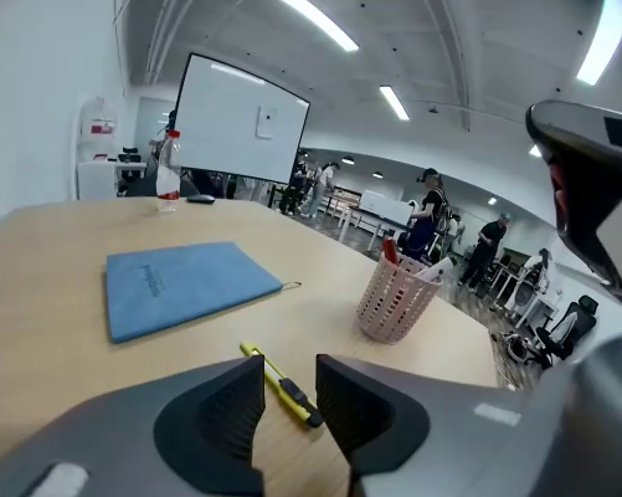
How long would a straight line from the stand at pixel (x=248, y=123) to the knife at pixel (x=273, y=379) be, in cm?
around 173.2 centimeters
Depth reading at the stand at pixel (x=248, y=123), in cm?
around 135.0 centimeters
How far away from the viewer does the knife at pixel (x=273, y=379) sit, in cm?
around 12.9 centimeters
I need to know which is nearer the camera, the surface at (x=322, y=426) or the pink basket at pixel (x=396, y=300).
the surface at (x=322, y=426)
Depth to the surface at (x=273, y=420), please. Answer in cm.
around 10.1 centimeters
